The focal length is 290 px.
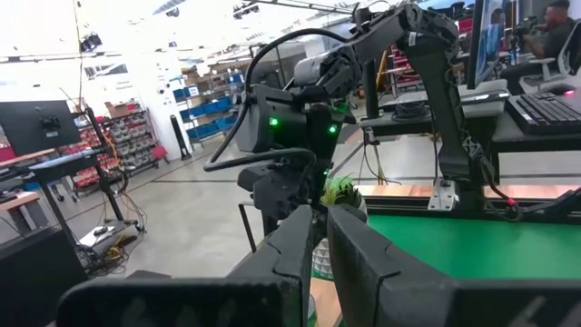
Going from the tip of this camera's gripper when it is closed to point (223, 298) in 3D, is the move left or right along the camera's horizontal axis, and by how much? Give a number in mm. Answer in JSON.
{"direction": "left", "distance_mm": 18}

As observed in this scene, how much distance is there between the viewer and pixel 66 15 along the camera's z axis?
14.877 ft

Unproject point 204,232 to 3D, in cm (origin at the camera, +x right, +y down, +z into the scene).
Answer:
(-88.4, 65.8, 293.9)

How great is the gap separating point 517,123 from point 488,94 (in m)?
0.16

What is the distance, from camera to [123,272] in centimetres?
254.9

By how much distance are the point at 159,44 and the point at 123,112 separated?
143.1 cm

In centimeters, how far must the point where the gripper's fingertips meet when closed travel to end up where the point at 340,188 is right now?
44.2

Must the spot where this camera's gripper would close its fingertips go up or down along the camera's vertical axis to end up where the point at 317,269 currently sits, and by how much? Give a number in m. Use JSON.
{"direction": "down", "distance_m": 0.174}

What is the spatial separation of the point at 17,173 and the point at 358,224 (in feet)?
11.81

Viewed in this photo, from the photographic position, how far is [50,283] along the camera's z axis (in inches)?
81.59

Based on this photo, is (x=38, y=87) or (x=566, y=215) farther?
(x=38, y=87)

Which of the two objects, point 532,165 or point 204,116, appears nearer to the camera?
point 532,165

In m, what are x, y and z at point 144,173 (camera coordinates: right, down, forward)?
(-2.892, 0.132, 5.713)

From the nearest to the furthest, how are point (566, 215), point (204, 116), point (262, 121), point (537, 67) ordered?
1. point (262, 121)
2. point (566, 215)
3. point (537, 67)
4. point (204, 116)

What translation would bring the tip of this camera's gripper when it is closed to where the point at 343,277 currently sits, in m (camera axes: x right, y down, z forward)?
(0.004, 0.011, -0.030)

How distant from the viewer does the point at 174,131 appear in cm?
584.4

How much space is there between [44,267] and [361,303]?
274.7 cm

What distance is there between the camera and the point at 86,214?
12.568 ft

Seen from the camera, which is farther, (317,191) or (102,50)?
(102,50)

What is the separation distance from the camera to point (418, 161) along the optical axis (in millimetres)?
3323

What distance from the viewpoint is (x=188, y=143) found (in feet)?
19.52

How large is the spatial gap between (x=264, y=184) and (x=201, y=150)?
6.26 metres

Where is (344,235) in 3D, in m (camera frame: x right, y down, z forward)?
(0.014, 0.019, 0.080)

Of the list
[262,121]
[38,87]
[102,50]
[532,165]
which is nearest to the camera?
[262,121]

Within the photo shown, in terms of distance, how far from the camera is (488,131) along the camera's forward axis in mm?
896

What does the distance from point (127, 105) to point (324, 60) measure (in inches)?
237.24

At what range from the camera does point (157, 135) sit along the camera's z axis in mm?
5800
